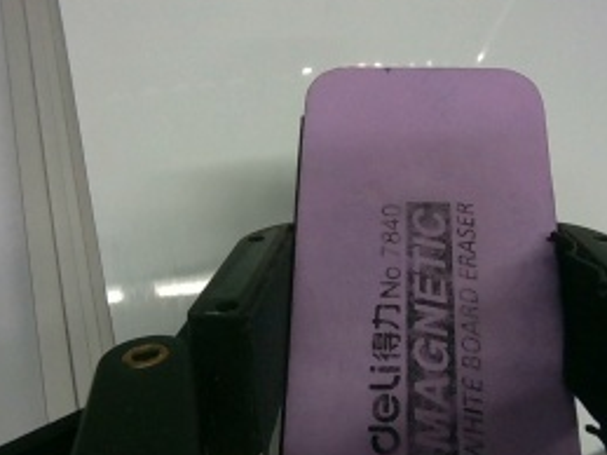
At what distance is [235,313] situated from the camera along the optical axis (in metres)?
0.068

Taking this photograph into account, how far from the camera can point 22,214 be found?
0.164 m

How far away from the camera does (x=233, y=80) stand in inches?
7.50

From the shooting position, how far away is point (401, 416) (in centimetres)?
7.7

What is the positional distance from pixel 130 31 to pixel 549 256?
0.171 meters

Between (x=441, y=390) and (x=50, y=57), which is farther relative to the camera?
(x=50, y=57)

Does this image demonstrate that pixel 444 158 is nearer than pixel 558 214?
Yes

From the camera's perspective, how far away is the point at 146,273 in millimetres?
155

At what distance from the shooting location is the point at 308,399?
0.261 feet

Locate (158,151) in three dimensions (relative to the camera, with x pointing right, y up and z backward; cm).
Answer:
(-4.6, 2.4, -17.4)

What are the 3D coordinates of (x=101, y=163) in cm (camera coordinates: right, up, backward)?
(-6.2, 2.0, -17.0)

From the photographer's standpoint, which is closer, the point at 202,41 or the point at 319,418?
the point at 319,418

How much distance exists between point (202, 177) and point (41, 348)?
6.7cm

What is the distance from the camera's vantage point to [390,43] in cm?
20.8

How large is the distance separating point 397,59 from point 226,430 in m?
0.170

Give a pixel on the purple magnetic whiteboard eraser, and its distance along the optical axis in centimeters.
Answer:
[423,306], 8.2 centimeters

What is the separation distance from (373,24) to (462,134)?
135mm

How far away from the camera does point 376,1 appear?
0.716 ft
